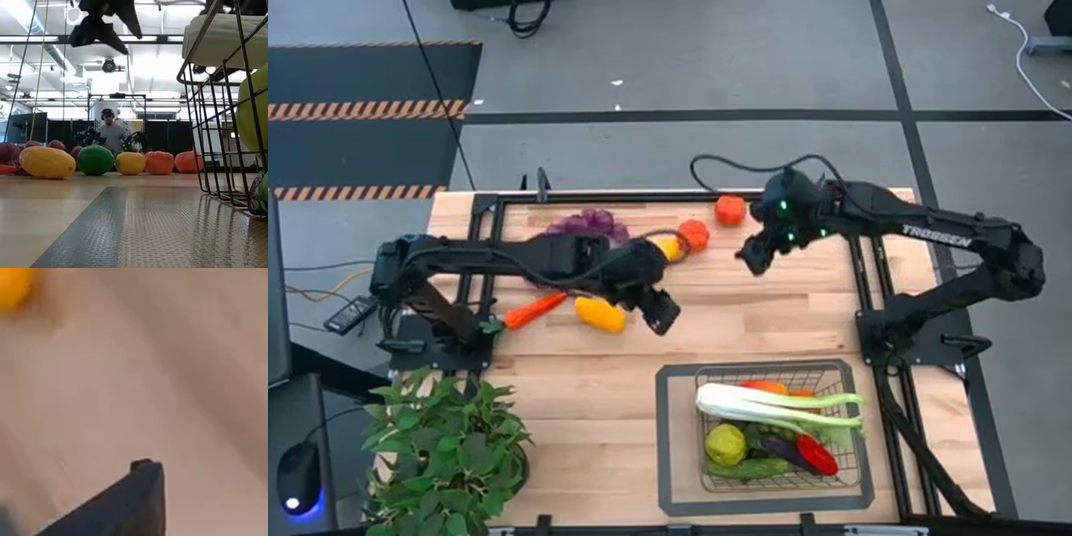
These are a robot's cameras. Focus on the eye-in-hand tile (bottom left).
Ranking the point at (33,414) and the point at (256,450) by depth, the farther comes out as the point at (33,414).
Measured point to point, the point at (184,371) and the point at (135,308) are 56 millimeters apart.
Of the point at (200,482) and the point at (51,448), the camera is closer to the point at (200,482).
